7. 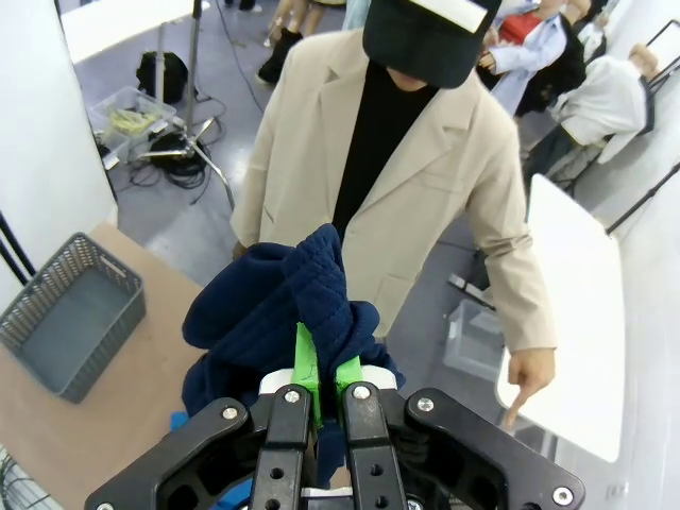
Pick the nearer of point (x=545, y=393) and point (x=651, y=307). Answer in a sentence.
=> Pretty sure it's point (x=545, y=393).
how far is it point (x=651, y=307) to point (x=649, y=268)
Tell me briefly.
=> Just about 1.0 feet.
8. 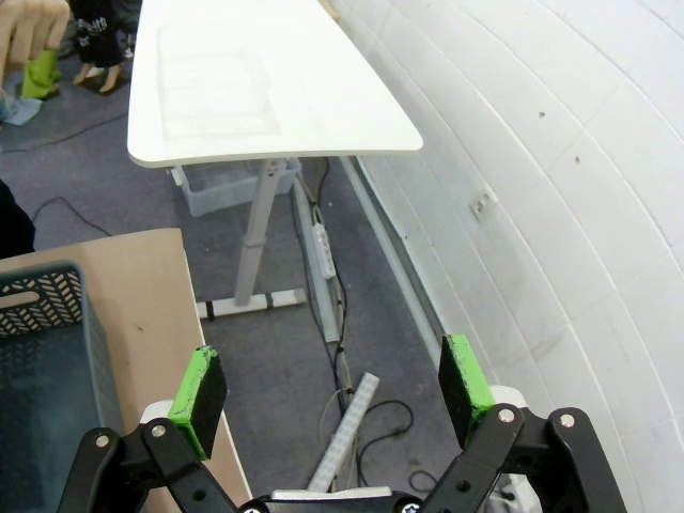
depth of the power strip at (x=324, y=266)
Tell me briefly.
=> Roughly 5.3 feet.
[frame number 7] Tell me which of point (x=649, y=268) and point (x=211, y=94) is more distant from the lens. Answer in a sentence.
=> Point (x=211, y=94) is further away.
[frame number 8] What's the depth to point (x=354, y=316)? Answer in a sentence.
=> Point (x=354, y=316) sits about 5.2 feet away.
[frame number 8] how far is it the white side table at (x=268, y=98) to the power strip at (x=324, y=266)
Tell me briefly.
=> 3.1 feet
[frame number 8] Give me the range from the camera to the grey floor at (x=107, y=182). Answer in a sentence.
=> I'd say 5.0 feet.
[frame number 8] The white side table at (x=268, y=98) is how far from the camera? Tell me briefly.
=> 2.4 feet, roughly.
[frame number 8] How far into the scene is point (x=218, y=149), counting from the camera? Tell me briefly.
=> Close to 2.1 feet.
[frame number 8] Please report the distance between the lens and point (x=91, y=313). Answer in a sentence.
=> The depth is 1.0 feet.
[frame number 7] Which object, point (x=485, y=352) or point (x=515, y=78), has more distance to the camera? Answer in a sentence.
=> Point (x=485, y=352) is deeper.
